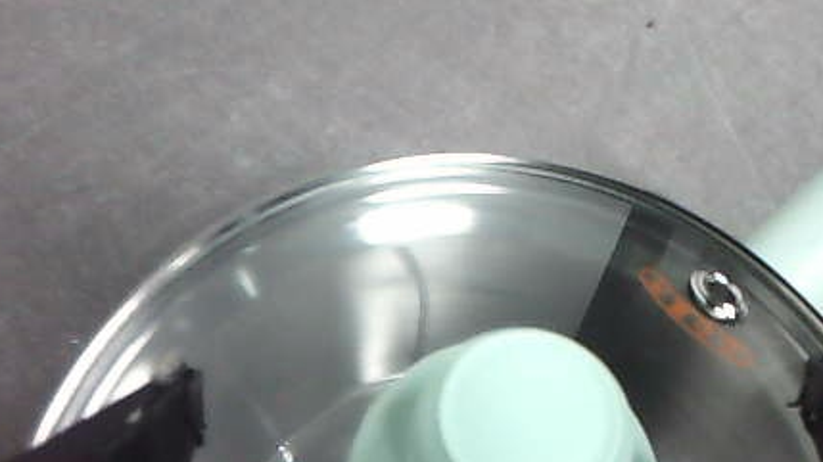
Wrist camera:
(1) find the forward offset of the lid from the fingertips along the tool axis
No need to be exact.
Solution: Still 5 cm.
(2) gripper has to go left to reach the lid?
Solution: yes
